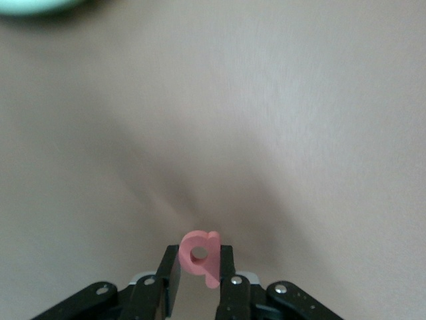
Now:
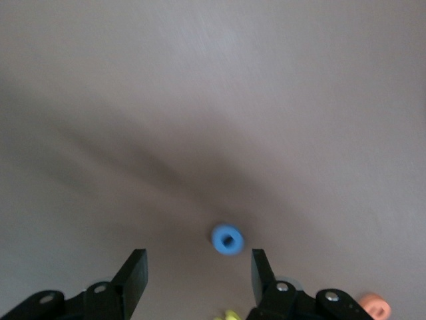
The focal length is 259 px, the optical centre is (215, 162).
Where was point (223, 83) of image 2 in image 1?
[330, 199]
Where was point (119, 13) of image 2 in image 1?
[250, 107]
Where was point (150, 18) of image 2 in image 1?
[279, 119]
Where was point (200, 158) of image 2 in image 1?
[282, 264]
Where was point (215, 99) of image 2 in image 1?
[317, 212]
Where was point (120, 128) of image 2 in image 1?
[212, 209]
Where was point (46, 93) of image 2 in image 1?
[155, 156]
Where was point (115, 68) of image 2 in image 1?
[228, 153]
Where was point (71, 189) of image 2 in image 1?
[143, 249]
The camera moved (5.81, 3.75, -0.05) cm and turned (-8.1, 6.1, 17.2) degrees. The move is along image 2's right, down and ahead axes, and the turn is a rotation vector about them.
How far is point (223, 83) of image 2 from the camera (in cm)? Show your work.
Match in image 1: (330, 199)
Lens distortion: small
Without the rotation = (330, 199) rotated by (8.1, -6.1, -17.2) degrees = (299, 132)
Shift in x = 299 - 223 = 76 px
Pixels from centre = 299 - 215 = 84 px
Depth = (focal length * move right - pixels from centre * move ahead) / shift = (259 * 5.81 - 84 * (-0.05)) / 76 = (1504.79 - (-4.2)) / 76 = 1508.99 / 76 = 19.9 cm
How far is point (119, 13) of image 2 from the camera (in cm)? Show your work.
Match in image 1: (250, 107)
Lens distortion: small
Without the rotation = (250, 107) rotated by (8.1, -6.1, -17.2) degrees = (199, 64)
Shift in x = 199 - 119 = 80 px
Pixels from centre = 199 - 215 = -16 px
Depth = (focal length * move right - pixels from centre * move ahead) / shift = (259 * 5.81 - (-16) * (-0.05)) / 80 = (1504.79 - 0.8) / 80 = 1503.99 / 80 = 18.8 cm
